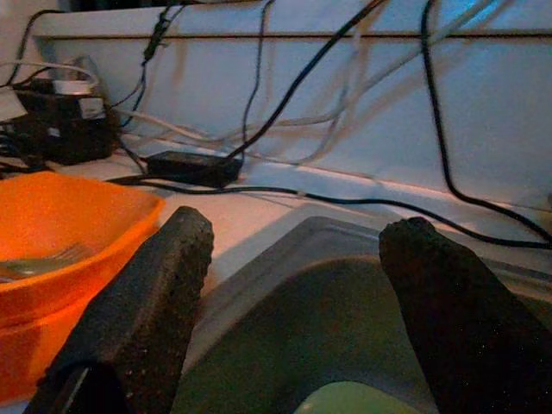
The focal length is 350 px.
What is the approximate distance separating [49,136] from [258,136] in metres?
0.373

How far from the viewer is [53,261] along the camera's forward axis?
0.911 feet

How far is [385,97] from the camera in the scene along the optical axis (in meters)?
0.370

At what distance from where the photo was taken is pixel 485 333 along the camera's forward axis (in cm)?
6.4

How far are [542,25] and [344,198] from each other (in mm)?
247

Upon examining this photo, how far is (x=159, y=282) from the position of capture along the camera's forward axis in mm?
67

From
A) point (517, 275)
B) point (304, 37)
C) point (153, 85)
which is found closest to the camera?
point (517, 275)

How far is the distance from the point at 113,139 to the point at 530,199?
615mm

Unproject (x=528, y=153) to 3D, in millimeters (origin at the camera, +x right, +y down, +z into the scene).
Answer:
(238, -48, 324)

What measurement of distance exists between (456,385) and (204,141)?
0.498m

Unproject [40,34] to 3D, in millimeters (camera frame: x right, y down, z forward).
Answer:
(-444, -319, 652)

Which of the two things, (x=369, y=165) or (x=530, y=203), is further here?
(x=369, y=165)

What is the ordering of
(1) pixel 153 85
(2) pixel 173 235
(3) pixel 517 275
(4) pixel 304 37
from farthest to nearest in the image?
(1) pixel 153 85 > (4) pixel 304 37 > (3) pixel 517 275 > (2) pixel 173 235

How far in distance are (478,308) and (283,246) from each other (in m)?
0.282

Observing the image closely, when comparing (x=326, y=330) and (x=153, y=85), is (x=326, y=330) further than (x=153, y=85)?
No

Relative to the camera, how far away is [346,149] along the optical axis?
424 millimetres

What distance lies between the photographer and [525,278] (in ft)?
0.987

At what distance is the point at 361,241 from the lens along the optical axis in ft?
1.169

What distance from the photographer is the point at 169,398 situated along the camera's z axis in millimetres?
66

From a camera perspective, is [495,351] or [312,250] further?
[312,250]

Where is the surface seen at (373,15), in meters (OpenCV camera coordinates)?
(0.096, -0.186, 0.340)

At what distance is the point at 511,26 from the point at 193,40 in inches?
14.86

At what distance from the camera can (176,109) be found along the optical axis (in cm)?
54.5
